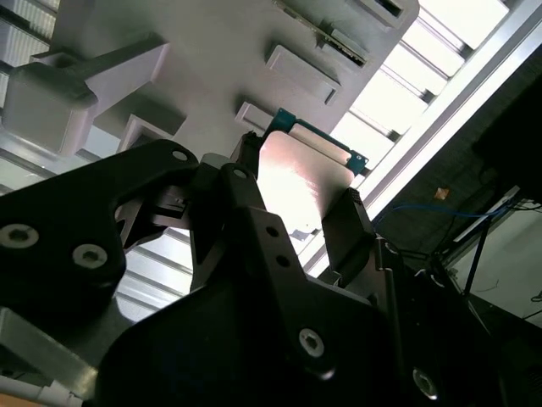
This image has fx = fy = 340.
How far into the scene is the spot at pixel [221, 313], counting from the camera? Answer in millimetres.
70 mm, roughly.
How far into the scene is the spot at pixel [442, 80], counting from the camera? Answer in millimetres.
261 mm, roughly.
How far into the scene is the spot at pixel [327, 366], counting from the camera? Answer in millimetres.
61 mm, roughly.
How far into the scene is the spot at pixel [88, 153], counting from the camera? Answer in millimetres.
297 mm, roughly.
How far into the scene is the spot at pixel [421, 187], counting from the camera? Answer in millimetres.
1239 mm, roughly.
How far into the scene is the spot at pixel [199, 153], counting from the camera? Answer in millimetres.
290 mm, roughly.
